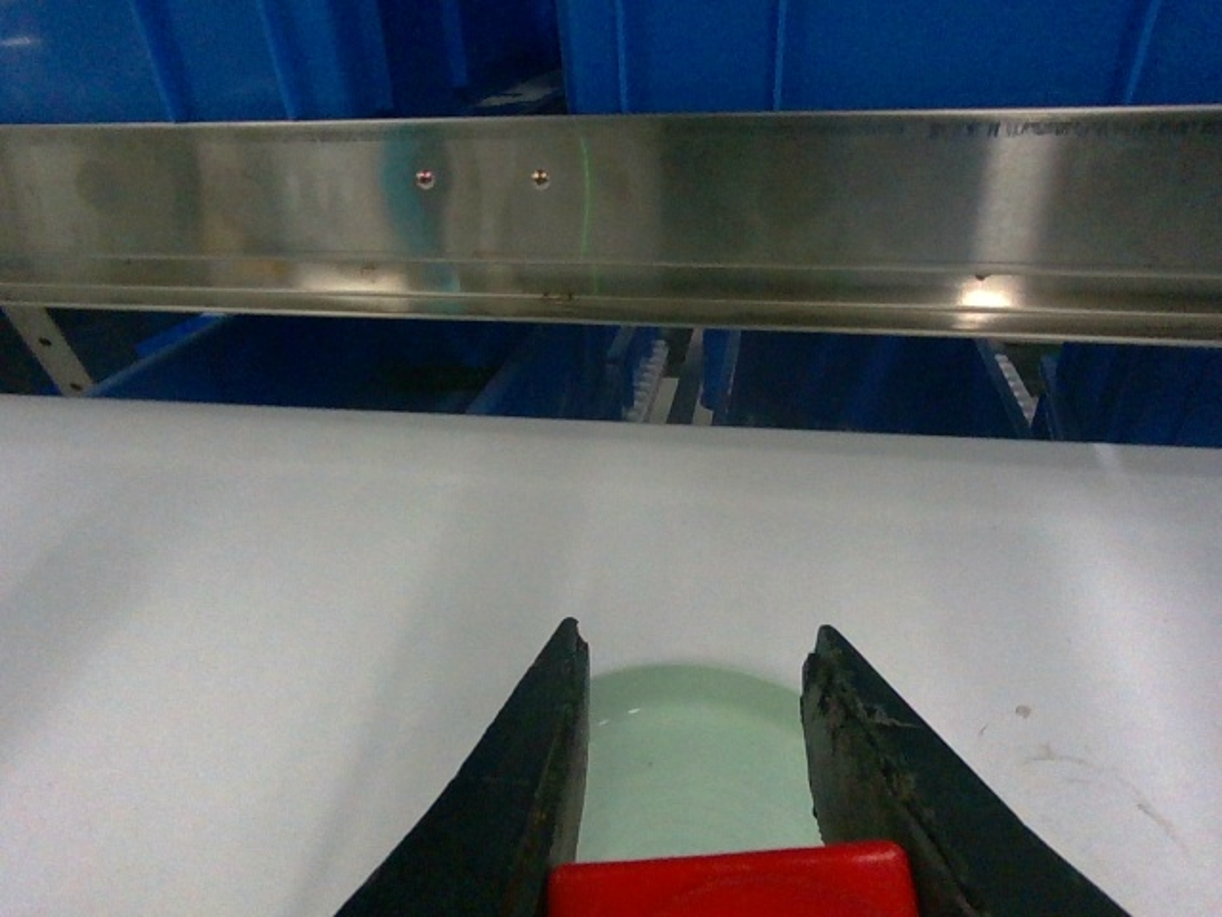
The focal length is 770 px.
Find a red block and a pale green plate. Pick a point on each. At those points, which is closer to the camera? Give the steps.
Red block: pixel (736, 885), depth ≈ 6.9 cm
Pale green plate: pixel (688, 755), depth ≈ 30.4 cm
Compare the depths: 6.9 < 30.4
Answer: red block
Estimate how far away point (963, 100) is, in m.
0.315
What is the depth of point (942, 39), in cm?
30.3
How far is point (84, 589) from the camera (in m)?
0.400
